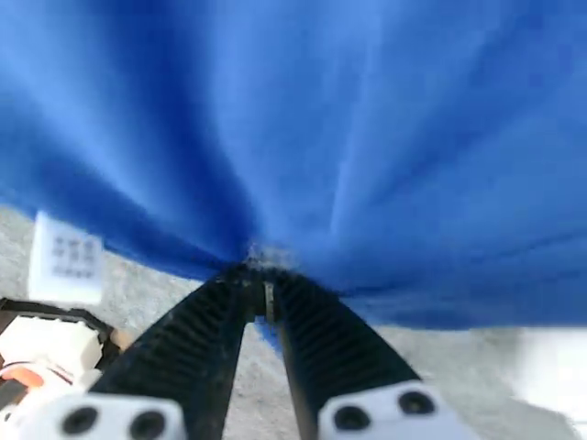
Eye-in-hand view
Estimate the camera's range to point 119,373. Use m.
0.086
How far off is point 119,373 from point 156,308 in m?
0.087
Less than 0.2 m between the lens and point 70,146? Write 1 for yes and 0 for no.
1
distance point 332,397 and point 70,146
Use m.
0.096
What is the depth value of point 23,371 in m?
0.218
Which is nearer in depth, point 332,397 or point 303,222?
point 332,397
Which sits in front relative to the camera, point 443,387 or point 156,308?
point 443,387
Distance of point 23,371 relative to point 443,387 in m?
0.206
